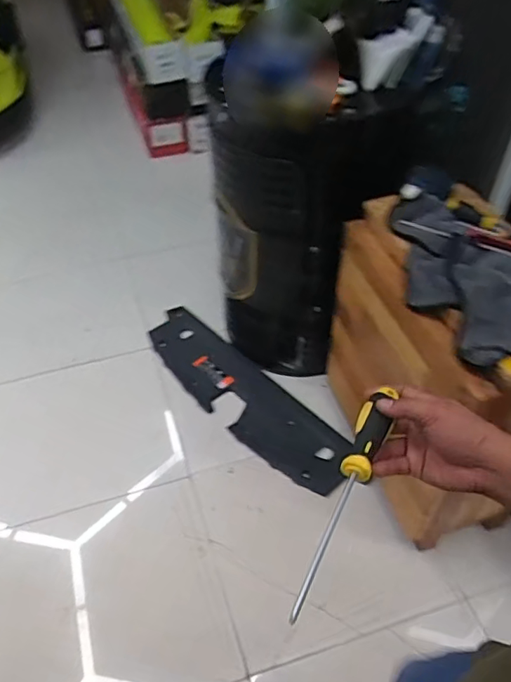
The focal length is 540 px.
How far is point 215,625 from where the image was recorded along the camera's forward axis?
1.358 meters

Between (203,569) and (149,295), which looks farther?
(149,295)

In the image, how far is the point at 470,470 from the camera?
48.5cm

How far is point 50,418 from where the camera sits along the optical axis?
6.433 feet

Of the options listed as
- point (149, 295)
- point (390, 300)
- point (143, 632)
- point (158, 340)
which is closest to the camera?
point (390, 300)

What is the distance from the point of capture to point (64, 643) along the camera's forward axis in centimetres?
138.1

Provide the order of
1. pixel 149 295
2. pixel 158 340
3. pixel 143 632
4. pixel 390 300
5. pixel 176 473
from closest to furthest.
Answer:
pixel 390 300
pixel 143 632
pixel 176 473
pixel 158 340
pixel 149 295

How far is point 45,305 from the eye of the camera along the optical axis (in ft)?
7.937

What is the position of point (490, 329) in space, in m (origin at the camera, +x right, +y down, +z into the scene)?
(0.418, -0.019, 0.970)

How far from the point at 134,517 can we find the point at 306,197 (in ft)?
3.308

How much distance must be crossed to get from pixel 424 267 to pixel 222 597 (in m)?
0.988

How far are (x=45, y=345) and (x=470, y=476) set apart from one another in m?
2.295

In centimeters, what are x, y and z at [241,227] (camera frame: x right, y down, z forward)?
(-4.3, -32.2, 160.0)

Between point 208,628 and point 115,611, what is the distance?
25.4 cm

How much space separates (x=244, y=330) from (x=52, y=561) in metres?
0.972

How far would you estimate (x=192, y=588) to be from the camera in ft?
4.637

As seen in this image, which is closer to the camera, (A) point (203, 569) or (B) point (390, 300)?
(B) point (390, 300)

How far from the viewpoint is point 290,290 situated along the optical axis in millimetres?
1706

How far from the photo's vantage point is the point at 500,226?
1.160 metres

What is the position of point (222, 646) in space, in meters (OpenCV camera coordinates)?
(-0.088, 0.803, 1.331)

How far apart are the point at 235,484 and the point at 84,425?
0.667m

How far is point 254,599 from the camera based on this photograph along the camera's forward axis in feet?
4.559

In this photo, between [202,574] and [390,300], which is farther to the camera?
[202,574]
